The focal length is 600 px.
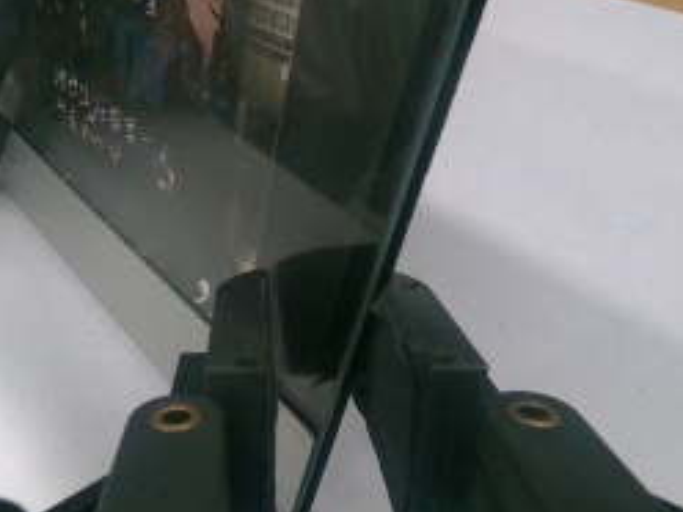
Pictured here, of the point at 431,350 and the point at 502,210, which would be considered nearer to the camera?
the point at 431,350

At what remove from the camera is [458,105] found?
25.8 centimetres

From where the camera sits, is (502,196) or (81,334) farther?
(502,196)

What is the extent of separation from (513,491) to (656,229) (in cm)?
16.6

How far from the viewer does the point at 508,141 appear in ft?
0.782

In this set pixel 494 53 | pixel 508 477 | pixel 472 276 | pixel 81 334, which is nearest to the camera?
pixel 508 477

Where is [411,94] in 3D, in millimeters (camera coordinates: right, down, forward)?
(7, -18, 68)

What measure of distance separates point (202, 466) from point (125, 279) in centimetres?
9.8

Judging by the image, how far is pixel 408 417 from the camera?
2.98 inches

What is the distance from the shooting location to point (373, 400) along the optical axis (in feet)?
0.287

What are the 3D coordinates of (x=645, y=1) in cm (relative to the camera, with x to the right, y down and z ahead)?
(18.4, -15.5, 39.6)

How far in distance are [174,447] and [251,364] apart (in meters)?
0.015

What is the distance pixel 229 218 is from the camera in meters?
0.094

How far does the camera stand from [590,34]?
315 millimetres

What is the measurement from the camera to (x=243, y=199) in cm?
9.1

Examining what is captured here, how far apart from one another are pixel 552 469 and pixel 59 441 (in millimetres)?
114

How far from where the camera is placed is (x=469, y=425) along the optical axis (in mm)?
75

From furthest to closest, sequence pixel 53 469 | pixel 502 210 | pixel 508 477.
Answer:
pixel 502 210 → pixel 53 469 → pixel 508 477

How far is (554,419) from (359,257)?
0.030 meters

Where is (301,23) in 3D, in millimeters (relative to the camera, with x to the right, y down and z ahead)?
(-5, -29, 75)

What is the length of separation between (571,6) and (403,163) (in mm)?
320

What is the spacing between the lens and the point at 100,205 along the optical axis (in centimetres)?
14.6
